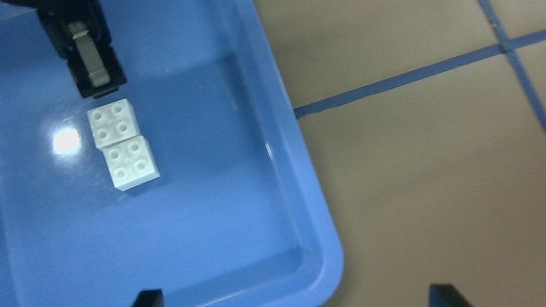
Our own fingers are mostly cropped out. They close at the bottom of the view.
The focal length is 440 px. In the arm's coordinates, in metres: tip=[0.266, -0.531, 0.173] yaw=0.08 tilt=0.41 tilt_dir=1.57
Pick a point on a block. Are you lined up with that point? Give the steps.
Block: pixel (129, 158)
Where the gripper would land: (271, 283)
Offset right in the picture ≈ -0.107 m
Offset up in the picture ≈ 0.093 m
Picture right, in the arm's axes = (cos(yaw), sin(yaw)) = (cos(0.08), sin(0.08)) = (0.997, 0.080)
Picture up, in the arm's axes = (-sin(yaw), cos(yaw)) = (-0.080, 0.997)
Move = offset right * picture right + offset up * picture up = -0.107 * (0.997, 0.080) + 0.093 * (-0.080, 0.997) = (-0.114, 0.084) m
Target = tip + move = (0.266, -0.531) + (-0.114, 0.084) = (0.152, -0.447) m
Distance to move = sqrt((-0.114)^2 + 0.084^2) = 0.142 m
Lined up (within 0.02 m)? 0.142 >= 0.02, so no
